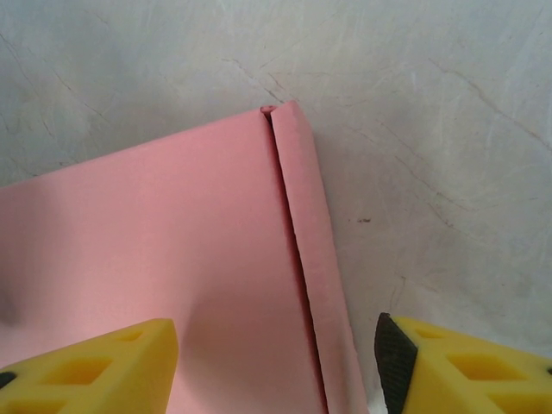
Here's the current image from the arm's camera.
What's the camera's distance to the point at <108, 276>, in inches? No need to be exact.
about 4 in
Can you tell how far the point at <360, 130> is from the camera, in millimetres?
about 119 mm
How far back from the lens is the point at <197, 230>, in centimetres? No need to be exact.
about 9 cm
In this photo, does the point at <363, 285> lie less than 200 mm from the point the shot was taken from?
yes
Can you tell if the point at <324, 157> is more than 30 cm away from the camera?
no
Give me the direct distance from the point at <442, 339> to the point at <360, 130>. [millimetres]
about 72 mm
